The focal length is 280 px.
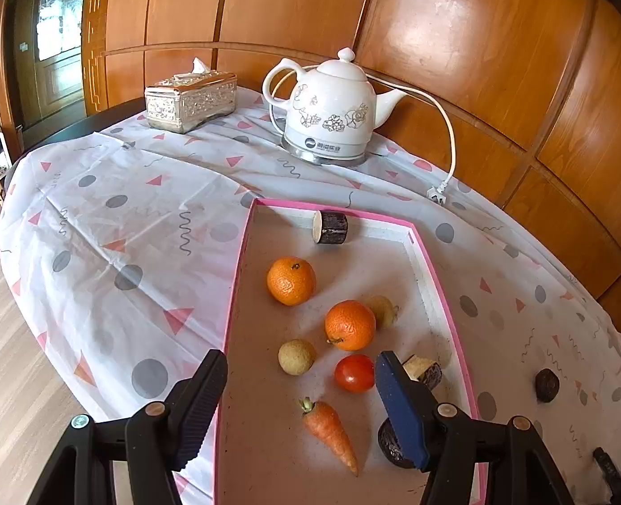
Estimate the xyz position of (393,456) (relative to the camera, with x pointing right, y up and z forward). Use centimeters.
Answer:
(5.7, -13.3, 13.9)

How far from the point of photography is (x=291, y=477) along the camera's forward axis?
0.132 meters

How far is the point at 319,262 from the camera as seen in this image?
0.271 metres

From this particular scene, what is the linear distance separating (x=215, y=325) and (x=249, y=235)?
0.096 metres

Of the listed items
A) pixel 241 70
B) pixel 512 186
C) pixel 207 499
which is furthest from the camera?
pixel 241 70

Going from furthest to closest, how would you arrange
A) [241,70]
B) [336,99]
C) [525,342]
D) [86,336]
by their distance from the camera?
[241,70]
[336,99]
[525,342]
[86,336]

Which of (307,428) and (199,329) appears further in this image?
(199,329)

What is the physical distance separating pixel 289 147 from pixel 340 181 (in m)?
0.127

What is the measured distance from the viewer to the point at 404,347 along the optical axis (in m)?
0.221

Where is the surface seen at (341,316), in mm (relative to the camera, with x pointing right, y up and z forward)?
(22, -46, 192)

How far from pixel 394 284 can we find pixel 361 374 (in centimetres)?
12.2

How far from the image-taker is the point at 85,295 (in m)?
0.188

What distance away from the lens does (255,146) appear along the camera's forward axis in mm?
434

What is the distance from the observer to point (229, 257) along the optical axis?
25.7cm

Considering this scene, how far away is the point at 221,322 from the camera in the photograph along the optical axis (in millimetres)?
206

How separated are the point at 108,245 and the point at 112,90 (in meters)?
1.150

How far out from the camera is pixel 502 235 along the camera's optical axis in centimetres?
41.1

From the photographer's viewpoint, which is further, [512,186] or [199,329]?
[512,186]

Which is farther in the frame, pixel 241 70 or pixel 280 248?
pixel 241 70

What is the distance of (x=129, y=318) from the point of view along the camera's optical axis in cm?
18.7

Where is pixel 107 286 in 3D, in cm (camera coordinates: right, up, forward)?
(-18.5, -2.7, 20.0)

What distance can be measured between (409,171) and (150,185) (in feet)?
1.432

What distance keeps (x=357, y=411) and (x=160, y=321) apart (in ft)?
0.555
